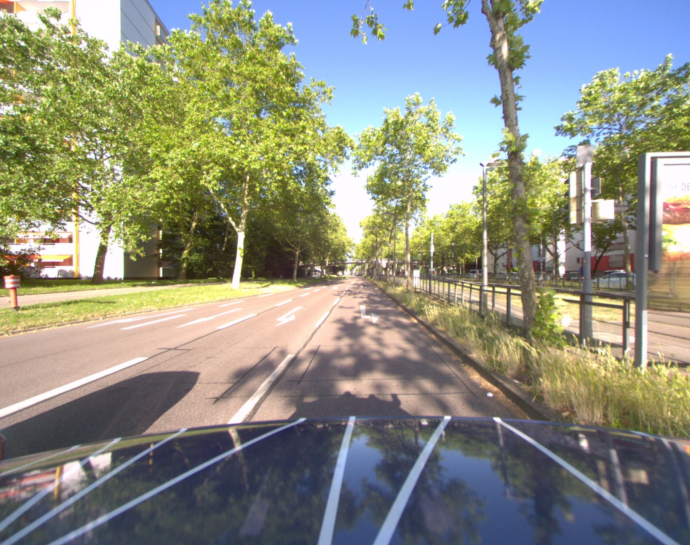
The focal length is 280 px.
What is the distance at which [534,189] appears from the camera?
416cm

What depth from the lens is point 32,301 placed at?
13.6 meters

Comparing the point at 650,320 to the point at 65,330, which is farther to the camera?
the point at 65,330

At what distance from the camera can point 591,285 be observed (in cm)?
536

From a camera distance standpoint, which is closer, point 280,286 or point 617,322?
point 617,322

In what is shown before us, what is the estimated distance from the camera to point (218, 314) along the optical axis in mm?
12750

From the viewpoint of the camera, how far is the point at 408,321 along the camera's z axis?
9.33 metres

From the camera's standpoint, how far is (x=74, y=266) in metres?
34.8

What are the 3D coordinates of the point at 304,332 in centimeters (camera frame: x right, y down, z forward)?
(-119, 176, 825)

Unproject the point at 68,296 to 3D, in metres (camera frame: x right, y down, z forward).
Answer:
(-14.87, 1.28, 15.51)

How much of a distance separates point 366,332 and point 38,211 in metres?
17.5

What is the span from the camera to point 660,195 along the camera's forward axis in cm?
305

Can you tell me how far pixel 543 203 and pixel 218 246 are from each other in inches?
1915

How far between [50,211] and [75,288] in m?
5.88

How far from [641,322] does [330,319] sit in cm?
839

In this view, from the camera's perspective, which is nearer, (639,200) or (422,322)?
(639,200)

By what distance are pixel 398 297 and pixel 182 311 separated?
1063 cm

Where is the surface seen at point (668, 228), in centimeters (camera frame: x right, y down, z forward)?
(371, -51, 313)

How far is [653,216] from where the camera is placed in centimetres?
310

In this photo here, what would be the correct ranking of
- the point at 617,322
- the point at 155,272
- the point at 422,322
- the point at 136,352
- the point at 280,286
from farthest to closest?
the point at 155,272
the point at 280,286
the point at 422,322
the point at 136,352
the point at 617,322

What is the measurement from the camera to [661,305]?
306 cm

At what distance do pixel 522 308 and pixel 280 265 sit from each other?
5732 cm

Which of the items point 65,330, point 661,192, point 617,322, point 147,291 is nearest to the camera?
point 661,192
